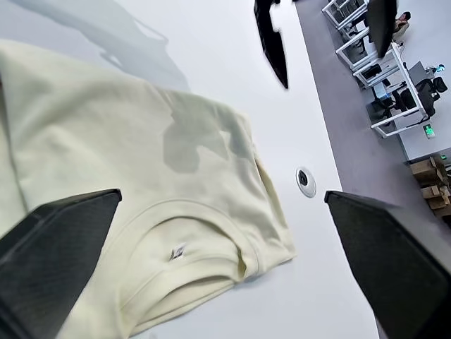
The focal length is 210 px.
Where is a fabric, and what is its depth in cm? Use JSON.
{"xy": [199, 225], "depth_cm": 22.2}
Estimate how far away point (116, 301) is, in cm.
15.8
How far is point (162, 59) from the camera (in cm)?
26.5
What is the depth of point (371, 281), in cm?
6.8
